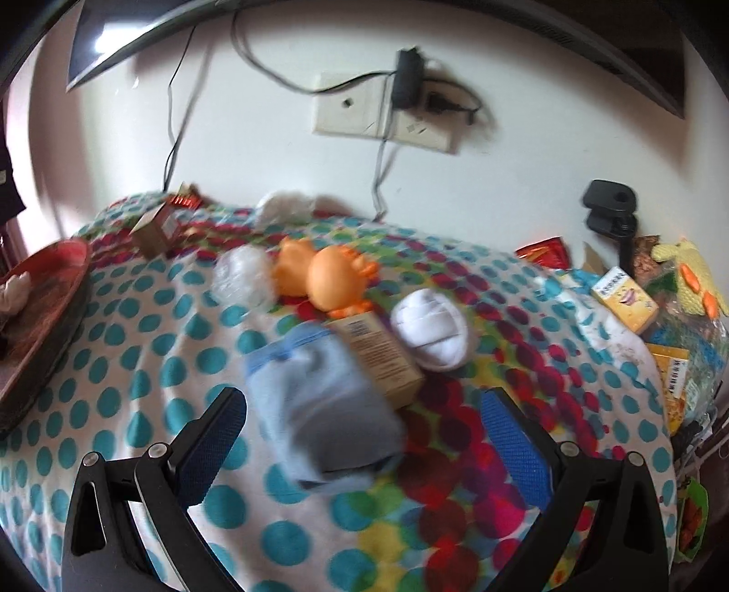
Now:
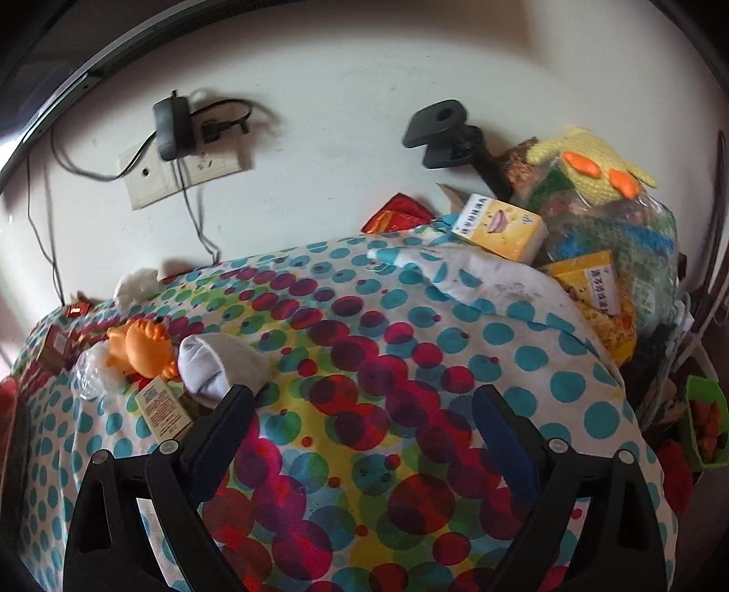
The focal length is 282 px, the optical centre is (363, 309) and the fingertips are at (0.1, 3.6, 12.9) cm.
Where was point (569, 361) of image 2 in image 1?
[651, 415]
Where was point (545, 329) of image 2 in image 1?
[641, 388]
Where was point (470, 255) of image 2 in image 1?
[608, 314]
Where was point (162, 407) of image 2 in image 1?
[380, 349]
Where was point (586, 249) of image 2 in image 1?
[670, 343]
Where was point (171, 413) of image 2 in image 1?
[393, 360]
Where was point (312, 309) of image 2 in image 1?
[491, 306]
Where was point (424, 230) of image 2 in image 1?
[564, 275]
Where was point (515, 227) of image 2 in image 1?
[640, 306]
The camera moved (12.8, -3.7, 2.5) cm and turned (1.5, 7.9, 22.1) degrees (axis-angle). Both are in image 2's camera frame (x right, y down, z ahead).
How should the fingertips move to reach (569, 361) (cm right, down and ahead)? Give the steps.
Same point in image 1: (651, 415)
Lens distortion: too large to triangulate
Estimated depth ~ 15.2 cm
Right of the camera ~ 14.1 cm
Down from the camera ~ 3.6 cm
Offset = (right, down, depth) - fingertips = (14.1, 3.6, 15.2) - (0.1, 3.6, 12.9) = (14.0, 0.0, 2.3) cm
Between the fingers? no
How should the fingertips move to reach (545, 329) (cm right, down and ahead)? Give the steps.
Same point in image 1: (641, 388)
Lens distortion: too large to triangulate
Estimated depth ~ 17.7 cm
Right of the camera ~ 13.5 cm
Down from the camera ~ 1.5 cm
Offset = (right, down, depth) - fingertips = (13.5, 1.5, 17.7) - (0.1, 3.6, 12.9) = (13.4, -2.1, 4.8) cm
Between the fingers? no
